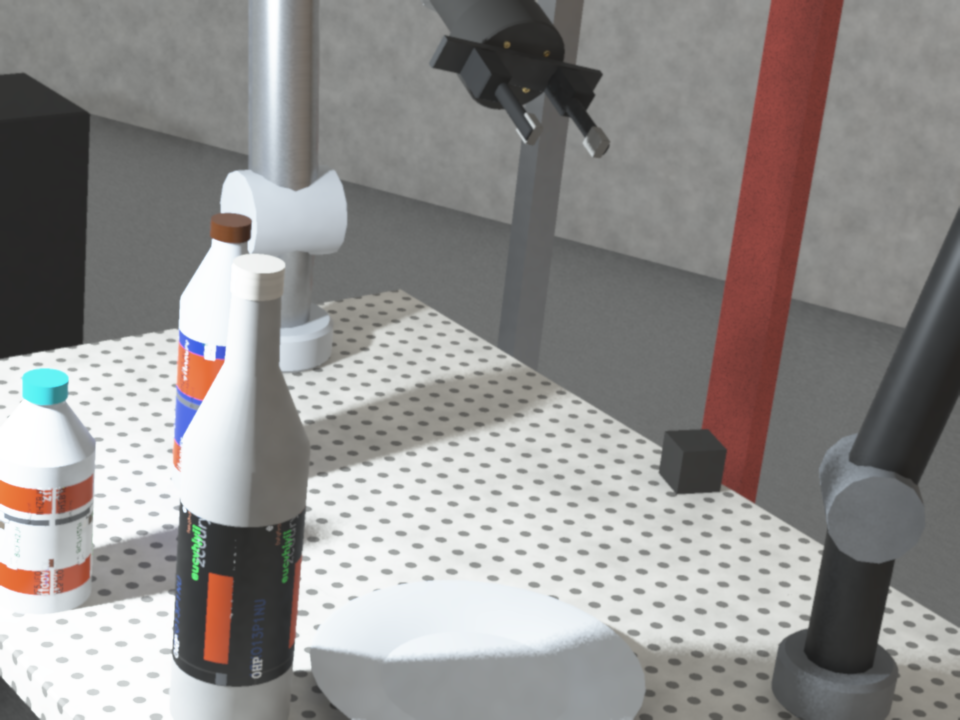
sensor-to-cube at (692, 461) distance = 1.6 meters.
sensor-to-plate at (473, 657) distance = 1.4 meters.
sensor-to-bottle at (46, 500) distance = 1.3 meters.
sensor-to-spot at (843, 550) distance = 1.3 meters.
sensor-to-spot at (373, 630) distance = 1.4 meters.
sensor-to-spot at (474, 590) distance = 1.4 meters.
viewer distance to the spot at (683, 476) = 1.6 meters.
